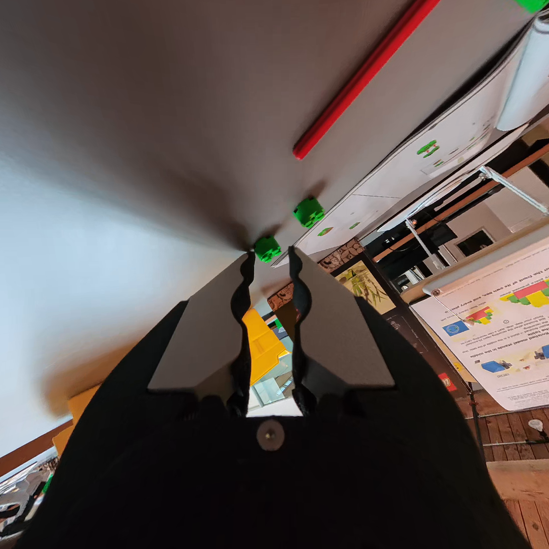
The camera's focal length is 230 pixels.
Operator: What's the range from the camera to point (459, 104)? Tell me briefly.
Robot: Around 11.8 centimeters.
Operator: depth from camera for point (215, 251)
Tell me briefly.
Robot: Its depth is about 12.5 centimeters.
Operator: What depth would a depth sensor at the camera report for point (52, 421)? Tell me briefly.
Robot: Its depth is about 29.9 centimeters.
Operator: Is the distance from the camera to the table at pixel (148, 119) smaller than the distance from the camera to point (275, 145)? (yes/no)
Robot: yes
